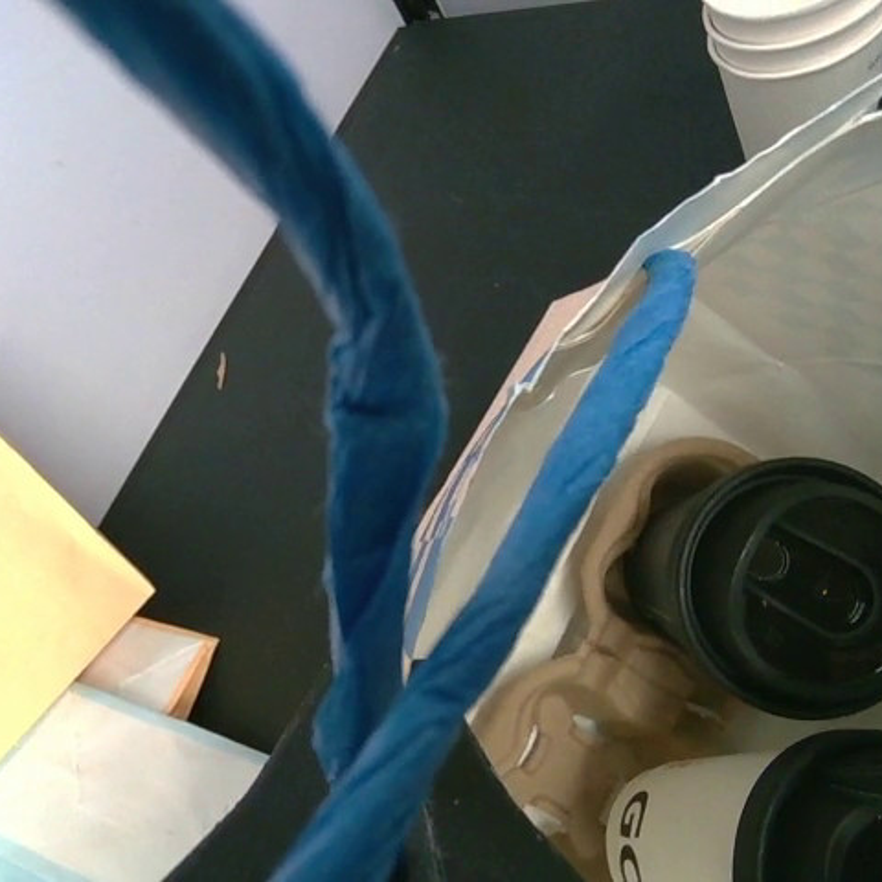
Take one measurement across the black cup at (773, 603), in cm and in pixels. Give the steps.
True size: about 8.6 cm
Edge pixels: (715, 675), (873, 482)
Apparent size = sqrt((873 - 715)^2 + (675 - 482)^2) = 249 px
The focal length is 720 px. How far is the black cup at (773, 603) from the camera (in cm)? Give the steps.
Distance from the camera = focal length * true size / apparent size = 720 * 8.6 / 249 = 24.9 cm
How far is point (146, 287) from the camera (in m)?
0.638
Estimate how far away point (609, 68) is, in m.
0.573
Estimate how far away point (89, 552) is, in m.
0.497
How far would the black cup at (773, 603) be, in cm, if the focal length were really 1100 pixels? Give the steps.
Distance from the camera = focal length * true size / apparent size = 1100 * 8.6 / 249 = 38.0 cm
